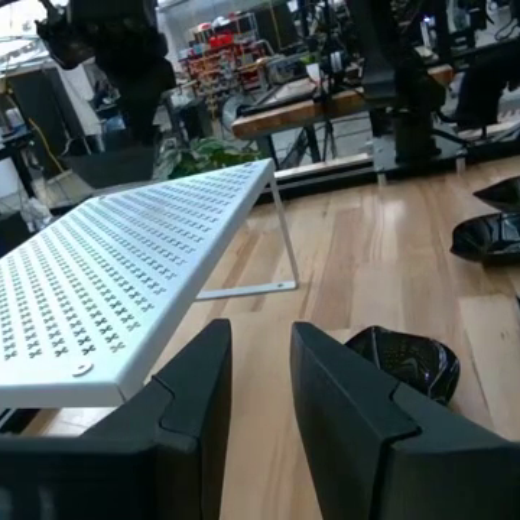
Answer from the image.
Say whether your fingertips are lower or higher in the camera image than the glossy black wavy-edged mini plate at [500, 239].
lower
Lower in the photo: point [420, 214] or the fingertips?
the fingertips
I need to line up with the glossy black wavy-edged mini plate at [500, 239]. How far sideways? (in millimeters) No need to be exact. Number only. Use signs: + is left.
-241
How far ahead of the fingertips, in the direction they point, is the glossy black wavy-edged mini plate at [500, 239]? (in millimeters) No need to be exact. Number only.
313
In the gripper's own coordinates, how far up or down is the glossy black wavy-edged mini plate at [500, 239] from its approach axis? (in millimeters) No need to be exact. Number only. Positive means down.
69
